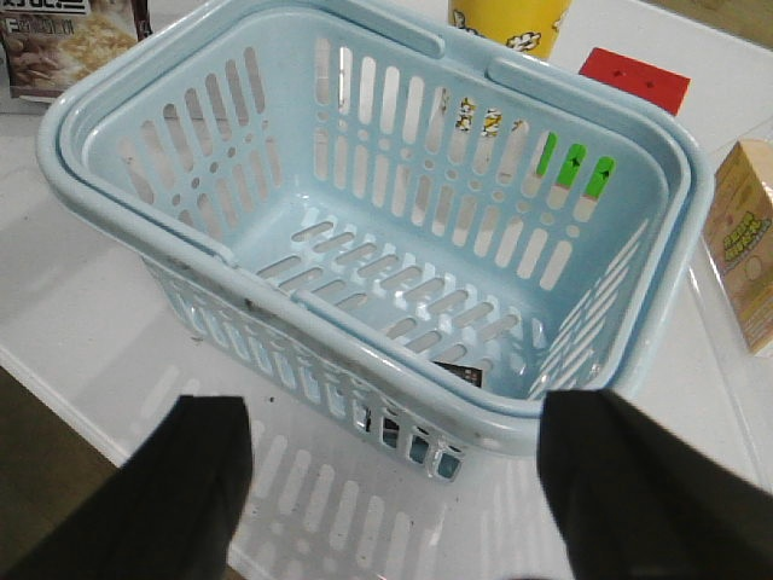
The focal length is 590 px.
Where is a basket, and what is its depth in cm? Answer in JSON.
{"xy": [368, 196], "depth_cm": 49.1}
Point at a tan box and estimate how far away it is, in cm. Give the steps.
Position in the image: (739, 232)
Endpoints: (738, 143), (738, 320)
Size in pixels = 320 - 143 = 177 px
Real size ≈ 14.3 cm
Distance = focal length * real size / size in pixels = 590 * 14.3 / 177 = 47.7 cm
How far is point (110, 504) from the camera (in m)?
0.082
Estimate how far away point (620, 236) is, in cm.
36.6
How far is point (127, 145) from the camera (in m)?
0.342
